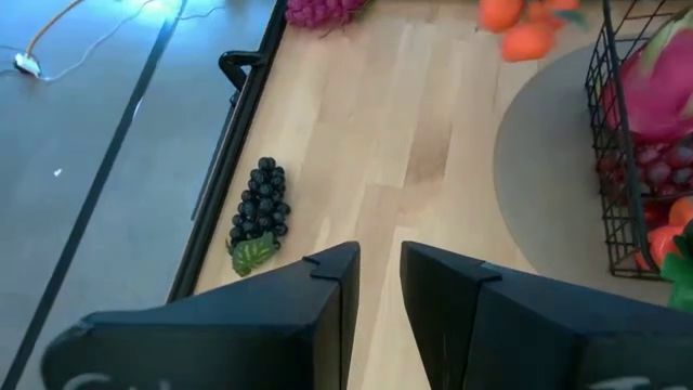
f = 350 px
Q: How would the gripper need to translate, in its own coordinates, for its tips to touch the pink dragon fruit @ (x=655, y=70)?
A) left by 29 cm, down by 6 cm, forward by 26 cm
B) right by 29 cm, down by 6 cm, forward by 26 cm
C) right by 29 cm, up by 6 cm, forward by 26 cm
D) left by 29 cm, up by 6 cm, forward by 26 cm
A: C
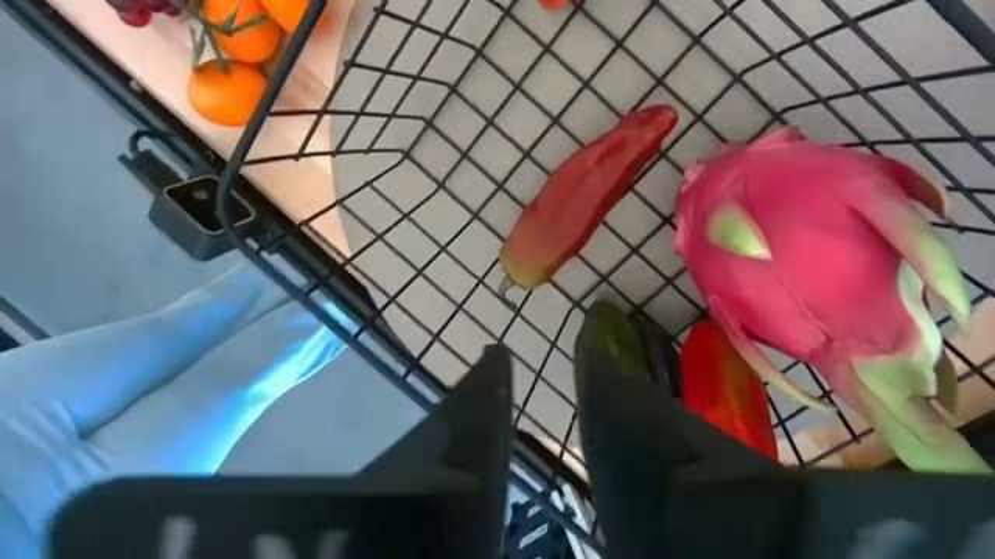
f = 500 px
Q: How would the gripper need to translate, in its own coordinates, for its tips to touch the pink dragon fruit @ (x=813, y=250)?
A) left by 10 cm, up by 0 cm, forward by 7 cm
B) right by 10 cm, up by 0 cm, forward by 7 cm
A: B
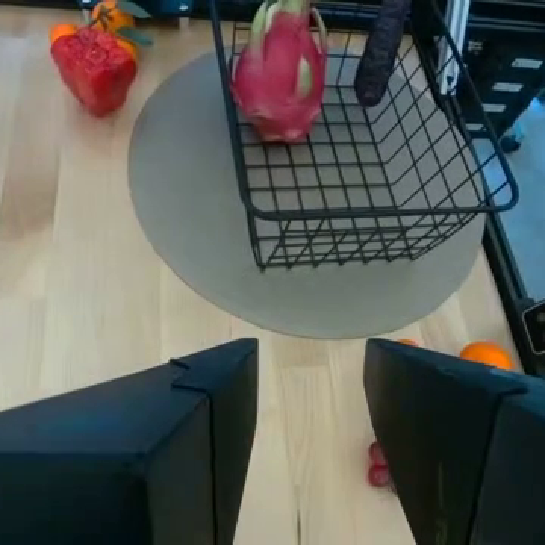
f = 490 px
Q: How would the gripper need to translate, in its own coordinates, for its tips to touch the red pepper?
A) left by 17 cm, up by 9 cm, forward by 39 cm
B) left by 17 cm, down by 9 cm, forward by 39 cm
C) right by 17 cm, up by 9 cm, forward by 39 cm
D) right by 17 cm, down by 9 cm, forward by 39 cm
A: A
